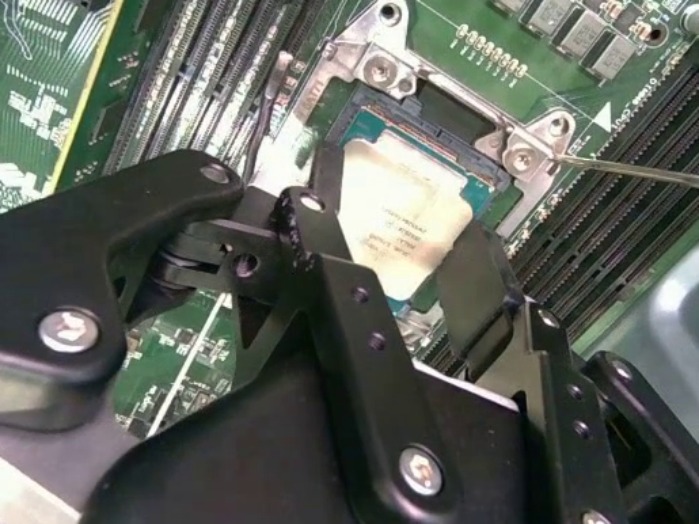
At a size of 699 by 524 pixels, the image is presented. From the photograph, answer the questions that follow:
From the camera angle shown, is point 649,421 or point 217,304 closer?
point 649,421

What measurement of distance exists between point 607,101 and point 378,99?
0.064m

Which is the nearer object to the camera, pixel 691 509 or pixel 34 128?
pixel 691 509

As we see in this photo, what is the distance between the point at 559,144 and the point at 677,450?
0.087 m

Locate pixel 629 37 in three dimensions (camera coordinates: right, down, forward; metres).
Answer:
(0.074, -0.060, 0.137)

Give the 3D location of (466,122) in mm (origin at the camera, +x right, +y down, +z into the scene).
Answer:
(33, -39, 148)

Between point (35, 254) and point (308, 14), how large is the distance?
0.097m

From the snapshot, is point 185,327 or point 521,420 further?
point 185,327

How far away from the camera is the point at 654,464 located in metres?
0.097

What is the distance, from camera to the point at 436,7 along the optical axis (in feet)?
0.443

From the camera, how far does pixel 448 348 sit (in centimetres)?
19.0

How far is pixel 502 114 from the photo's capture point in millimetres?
147

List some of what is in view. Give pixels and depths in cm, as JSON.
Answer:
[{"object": "socket", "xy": [456, 101], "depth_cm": 14.5}]

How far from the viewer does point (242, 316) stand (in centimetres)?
11.1

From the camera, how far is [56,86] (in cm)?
15.0

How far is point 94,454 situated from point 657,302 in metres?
0.174

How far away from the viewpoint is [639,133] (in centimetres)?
14.5

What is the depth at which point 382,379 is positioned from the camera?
0.236 feet
